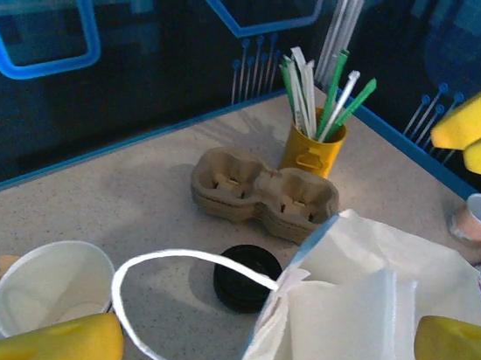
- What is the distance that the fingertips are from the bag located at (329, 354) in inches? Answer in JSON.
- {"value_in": 4.4}
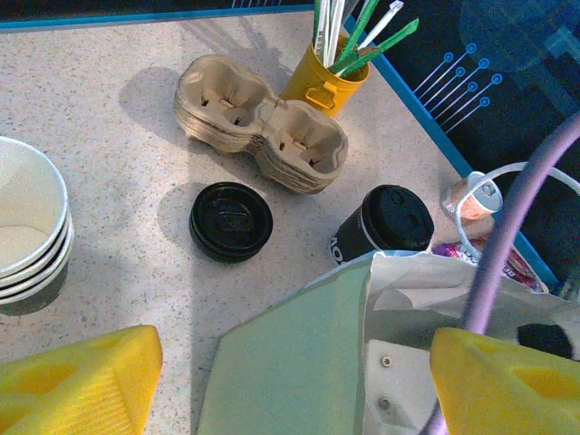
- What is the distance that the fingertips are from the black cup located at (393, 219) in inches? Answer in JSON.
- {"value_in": 11.9}
